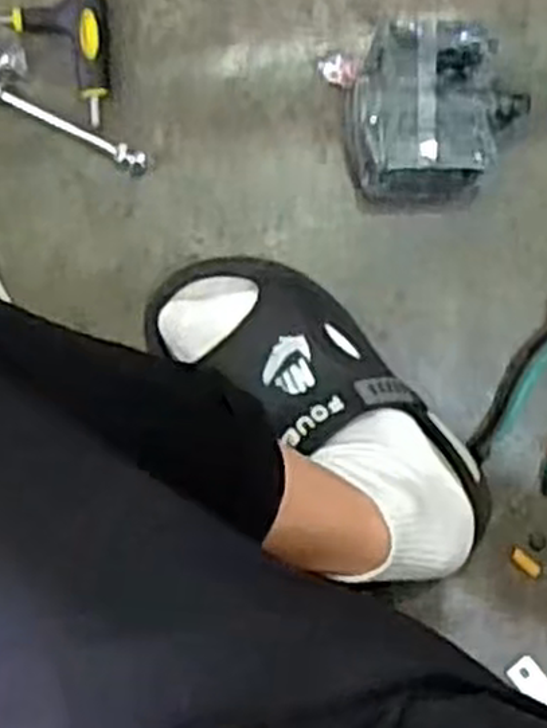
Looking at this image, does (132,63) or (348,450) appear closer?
(348,450)

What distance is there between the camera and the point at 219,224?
0.71 meters

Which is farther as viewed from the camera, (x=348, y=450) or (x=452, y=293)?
(x=452, y=293)

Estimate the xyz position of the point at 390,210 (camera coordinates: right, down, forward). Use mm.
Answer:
(83, -107, 710)

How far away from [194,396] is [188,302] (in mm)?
181

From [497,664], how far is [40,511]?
49.9 centimetres

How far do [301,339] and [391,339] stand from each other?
0.296 ft

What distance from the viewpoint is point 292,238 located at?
2.334 ft

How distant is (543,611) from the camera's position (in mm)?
734

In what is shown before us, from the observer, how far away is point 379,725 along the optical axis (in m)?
0.32

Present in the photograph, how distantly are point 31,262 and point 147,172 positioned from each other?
101 mm

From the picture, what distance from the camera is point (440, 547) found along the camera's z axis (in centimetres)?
61.3

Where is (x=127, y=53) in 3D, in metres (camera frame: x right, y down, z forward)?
(-0.099, -0.210, 0.704)

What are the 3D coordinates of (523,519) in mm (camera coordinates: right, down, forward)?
(185, 115, 725)

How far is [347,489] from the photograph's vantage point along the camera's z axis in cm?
57.8

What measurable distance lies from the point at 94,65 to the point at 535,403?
38.7 cm

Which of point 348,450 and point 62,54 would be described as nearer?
point 348,450

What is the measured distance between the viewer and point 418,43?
0.65 meters

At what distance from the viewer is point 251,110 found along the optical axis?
70.9cm

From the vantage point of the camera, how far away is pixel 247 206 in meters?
0.71

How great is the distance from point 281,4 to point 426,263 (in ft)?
0.66
